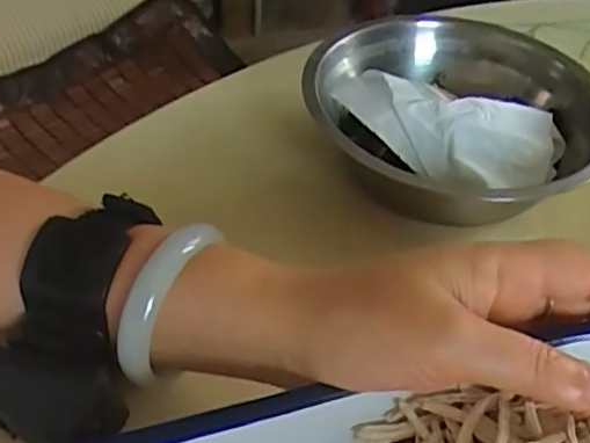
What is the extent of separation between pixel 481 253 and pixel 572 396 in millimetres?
54

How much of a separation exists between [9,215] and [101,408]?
0.294 ft

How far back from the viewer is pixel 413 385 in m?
0.217

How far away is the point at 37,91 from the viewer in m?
0.870

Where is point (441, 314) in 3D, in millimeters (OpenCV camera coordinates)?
(46, 30, 209)

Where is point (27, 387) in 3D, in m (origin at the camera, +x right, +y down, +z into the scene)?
(-0.104, 0.065, 0.257)

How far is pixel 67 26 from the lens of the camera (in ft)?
2.831

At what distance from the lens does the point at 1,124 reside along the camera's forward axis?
0.810m

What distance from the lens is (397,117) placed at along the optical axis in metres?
0.362

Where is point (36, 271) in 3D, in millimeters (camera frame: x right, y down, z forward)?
(-104, 20, 266)

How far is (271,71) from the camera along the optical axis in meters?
0.461

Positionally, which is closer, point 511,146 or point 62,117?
point 511,146

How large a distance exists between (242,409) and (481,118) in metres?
0.223

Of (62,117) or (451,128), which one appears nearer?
(451,128)

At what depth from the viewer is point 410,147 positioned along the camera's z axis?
0.371 metres

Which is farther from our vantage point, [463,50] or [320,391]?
[463,50]

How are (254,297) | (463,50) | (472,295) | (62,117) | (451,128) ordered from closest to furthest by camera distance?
(472,295)
(254,297)
(451,128)
(463,50)
(62,117)

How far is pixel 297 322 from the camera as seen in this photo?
0.234 metres

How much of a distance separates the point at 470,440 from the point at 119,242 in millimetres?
152

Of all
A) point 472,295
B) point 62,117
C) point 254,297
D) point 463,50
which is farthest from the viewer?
point 62,117

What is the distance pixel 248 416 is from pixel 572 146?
27.6 cm

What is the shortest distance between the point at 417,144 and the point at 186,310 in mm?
178

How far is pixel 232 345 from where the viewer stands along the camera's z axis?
0.247m
